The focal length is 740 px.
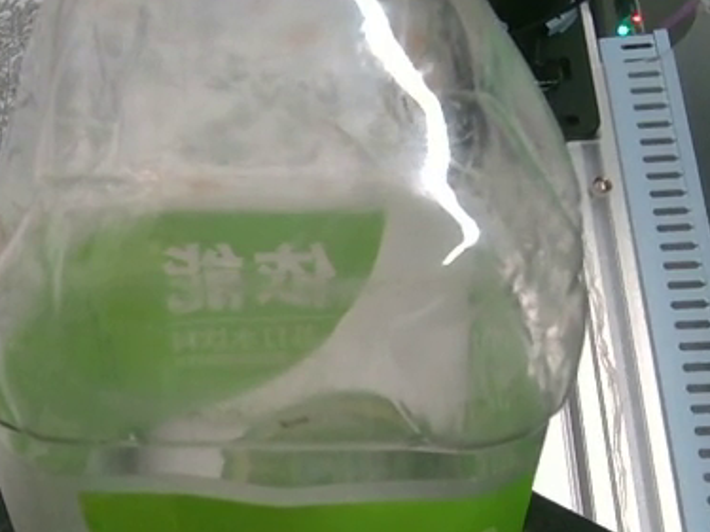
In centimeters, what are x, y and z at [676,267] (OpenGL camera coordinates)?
(16.9, -0.2, -41.5)

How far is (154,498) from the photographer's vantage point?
59mm

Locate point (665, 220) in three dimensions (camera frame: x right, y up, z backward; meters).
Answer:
(0.166, 0.023, -0.426)

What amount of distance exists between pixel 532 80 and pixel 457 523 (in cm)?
41.3

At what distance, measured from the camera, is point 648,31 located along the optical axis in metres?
0.479

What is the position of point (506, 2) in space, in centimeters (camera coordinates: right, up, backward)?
(8.4, 14.7, -44.4)

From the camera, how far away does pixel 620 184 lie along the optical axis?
1.429 feet

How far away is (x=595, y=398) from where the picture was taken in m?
0.386

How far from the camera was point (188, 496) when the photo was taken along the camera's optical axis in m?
0.059

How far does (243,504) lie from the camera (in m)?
0.059

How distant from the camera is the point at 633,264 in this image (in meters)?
0.416

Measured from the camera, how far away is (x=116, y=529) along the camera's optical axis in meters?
0.061

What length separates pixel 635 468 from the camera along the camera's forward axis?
0.372m

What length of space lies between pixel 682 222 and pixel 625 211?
0.097 feet
